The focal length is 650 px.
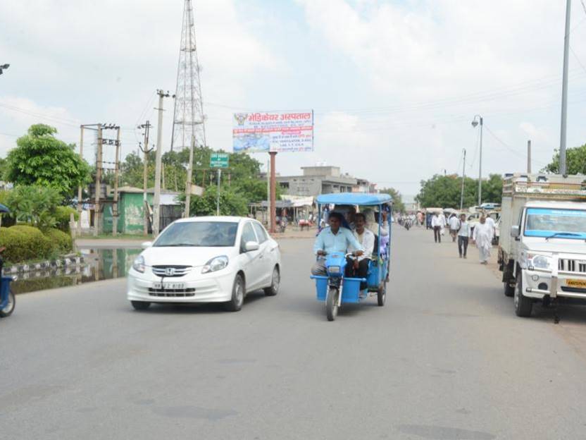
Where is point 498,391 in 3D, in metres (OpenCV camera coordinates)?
(1.98, 1.65, 6.29)

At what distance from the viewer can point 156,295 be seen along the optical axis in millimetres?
10661

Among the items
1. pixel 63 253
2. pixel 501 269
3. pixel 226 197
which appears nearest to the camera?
pixel 501 269

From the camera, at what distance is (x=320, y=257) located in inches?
439

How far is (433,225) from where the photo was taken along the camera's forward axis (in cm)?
3958

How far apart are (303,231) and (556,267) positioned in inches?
1849

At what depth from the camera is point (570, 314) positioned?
12.2 meters

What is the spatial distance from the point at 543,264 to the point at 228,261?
5.20 meters

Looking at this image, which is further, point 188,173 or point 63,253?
point 188,173

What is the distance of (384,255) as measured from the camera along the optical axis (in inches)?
492

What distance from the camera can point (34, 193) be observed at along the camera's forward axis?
69.7 feet

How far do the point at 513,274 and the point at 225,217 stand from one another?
6.13 metres

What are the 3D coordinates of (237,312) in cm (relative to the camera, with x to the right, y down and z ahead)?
(-95, 158, 1117)

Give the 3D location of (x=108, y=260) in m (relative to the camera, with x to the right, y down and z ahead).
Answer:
(-6.92, 1.52, 24.32)

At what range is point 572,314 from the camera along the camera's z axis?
12257 millimetres

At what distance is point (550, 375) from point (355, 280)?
4.27 meters

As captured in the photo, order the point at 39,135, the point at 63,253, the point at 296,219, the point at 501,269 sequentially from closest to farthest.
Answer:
the point at 501,269 < the point at 63,253 < the point at 39,135 < the point at 296,219

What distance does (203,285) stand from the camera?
10.6 m

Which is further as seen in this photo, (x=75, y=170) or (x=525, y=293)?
(x=75, y=170)

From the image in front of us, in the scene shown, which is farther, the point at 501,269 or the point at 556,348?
the point at 501,269

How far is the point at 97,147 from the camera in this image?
42.9m

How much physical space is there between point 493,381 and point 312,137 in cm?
4082

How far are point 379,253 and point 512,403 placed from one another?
20.0 feet
